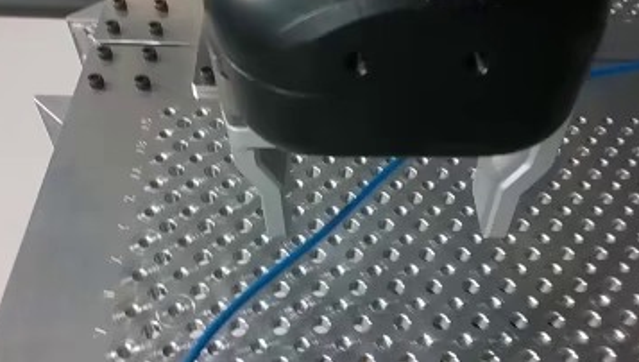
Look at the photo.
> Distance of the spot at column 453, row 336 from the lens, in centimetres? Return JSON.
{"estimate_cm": 26.5}
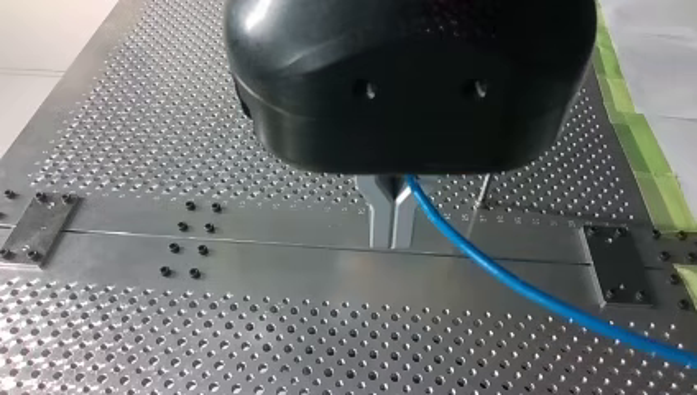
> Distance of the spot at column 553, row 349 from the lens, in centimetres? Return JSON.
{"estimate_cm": 47.1}
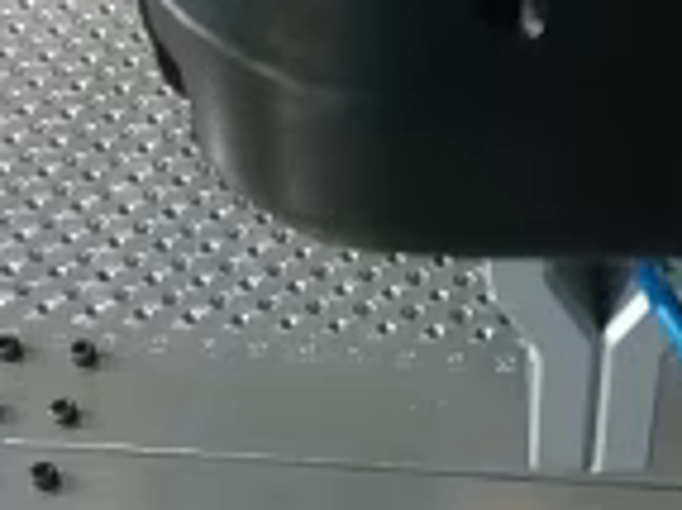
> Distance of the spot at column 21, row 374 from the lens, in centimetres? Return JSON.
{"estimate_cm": 58.3}
